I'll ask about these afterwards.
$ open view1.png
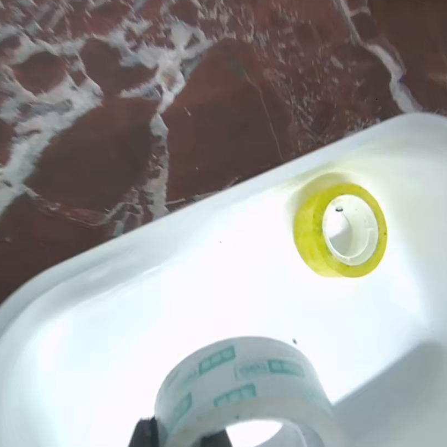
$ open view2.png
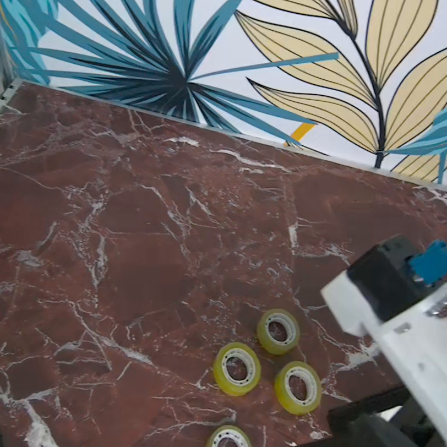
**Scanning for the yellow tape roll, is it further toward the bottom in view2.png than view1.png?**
Yes

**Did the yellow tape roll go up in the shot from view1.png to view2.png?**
No

